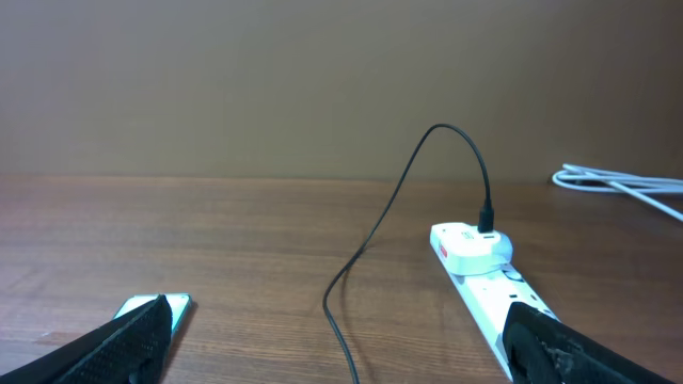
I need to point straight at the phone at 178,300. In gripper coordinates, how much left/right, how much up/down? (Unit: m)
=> 0.165 left / 0.177 down
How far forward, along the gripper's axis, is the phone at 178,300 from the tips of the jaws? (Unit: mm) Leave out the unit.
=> 201
